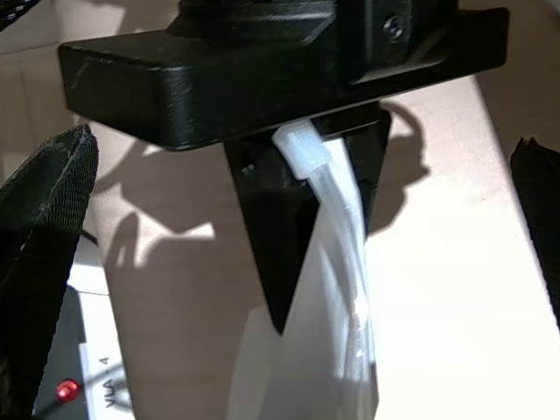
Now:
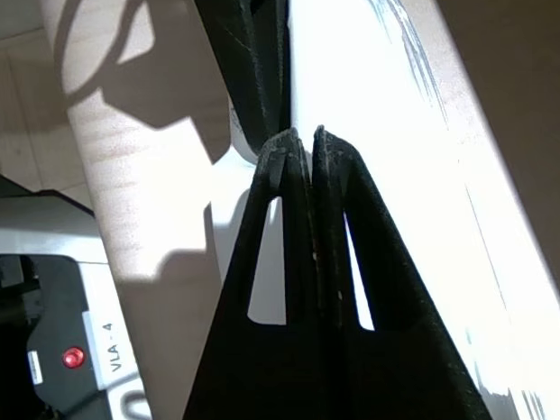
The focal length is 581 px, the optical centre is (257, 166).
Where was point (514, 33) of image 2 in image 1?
[556, 128]
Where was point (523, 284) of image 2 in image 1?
[554, 400]
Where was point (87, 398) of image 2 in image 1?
out of view
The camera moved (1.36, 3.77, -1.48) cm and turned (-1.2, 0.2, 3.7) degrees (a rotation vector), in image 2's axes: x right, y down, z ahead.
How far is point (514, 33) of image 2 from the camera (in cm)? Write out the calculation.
In image 1: (556, 128)
Lens distortion: small
Without the rotation = (556, 128) rotated by (1.2, -0.2, -3.7) degrees = (551, 97)
Disparity in y = 97 − 33 = 64 px
Pixels from centre = 97 − 166 = -69 px
Depth = (focal length × move down − pixels from centre × move ahead) ÷ disparity = (581 × 3.77 − (-69) × (-1.48)) ÷ 64 = (2190.37 − 102.12) ÷ 64 = 2088.25 ÷ 64 = 32.6 cm
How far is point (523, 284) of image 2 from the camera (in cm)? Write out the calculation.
In image 1: (554, 400)
Lens distortion: small
Without the rotation = (554, 400) rotated by (1.2, -0.2, -3.7) degrees = (563, 366)
Disparity in y = 366 − 284 = 82 px
Pixels from centre = 366 − 166 = 200 px
Depth = (focal length × move down − pixels from centre × move ahead) ÷ disparity = (581 × 3.77 − 200 × (-1.48)) ÷ 82 = (2190.37 − (-296)) ÷ 82 = 2486.37 ÷ 82 = 30.3 cm
